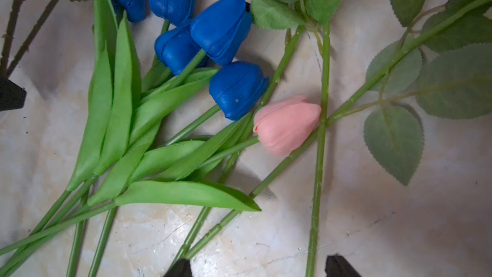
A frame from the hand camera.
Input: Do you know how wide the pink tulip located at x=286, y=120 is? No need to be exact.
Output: 4cm.
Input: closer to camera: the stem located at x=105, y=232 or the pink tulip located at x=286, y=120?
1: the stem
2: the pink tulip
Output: 2
